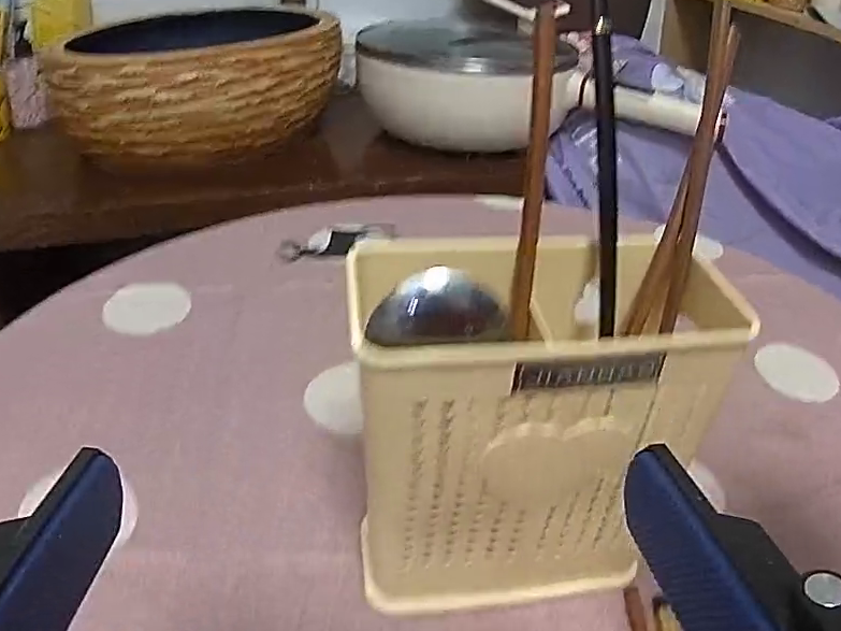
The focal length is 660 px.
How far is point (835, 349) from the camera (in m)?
0.43
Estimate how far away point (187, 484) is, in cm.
34.0
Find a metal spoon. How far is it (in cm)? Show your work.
Position in the image: (438, 305)
Edge pixels: (375, 309), (500, 301)
Span in pixels = √((500 − 375)² + (309 − 301)²) = 125 px
Real span ≈ 3.9 cm
Distance from the camera = focal length × real span ÷ span in pixels = 660 × 3.9 ÷ 125 = 20.6 cm
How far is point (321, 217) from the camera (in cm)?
62.8
